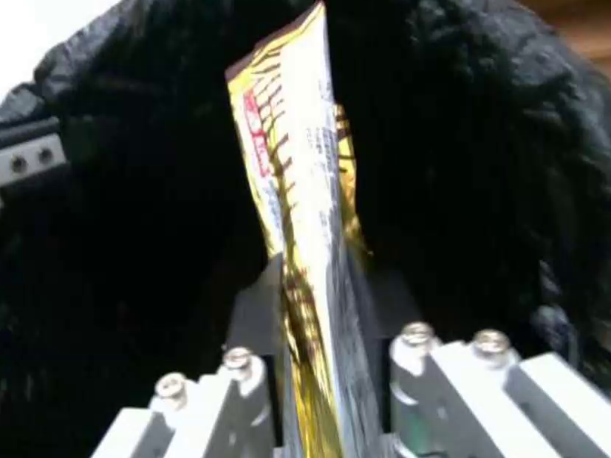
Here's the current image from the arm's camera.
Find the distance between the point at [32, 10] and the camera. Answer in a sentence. The distance between the lens and the point at [32, 10] is 41.6 cm.
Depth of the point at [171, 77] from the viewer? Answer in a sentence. The range from the camera to the point at [171, 77] is 18.4 cm.
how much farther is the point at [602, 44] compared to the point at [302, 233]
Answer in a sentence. The depth of the point at [602, 44] exceeds that of the point at [302, 233] by 60.1 cm.
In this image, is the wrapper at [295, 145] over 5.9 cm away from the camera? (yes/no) yes
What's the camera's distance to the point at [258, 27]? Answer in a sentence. In camera coordinates, the point at [258, 27] has a depth of 18.0 cm.
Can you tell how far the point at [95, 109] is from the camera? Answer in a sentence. The camera sees the point at [95, 109] at a depth of 16.5 cm.
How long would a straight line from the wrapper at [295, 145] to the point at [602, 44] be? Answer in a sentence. The direct distance between the wrapper at [295, 145] and the point at [602, 44] works out to 87.6 cm.
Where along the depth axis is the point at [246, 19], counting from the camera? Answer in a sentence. Looking through the camera, the point at [246, 19] is about 17.7 cm away.
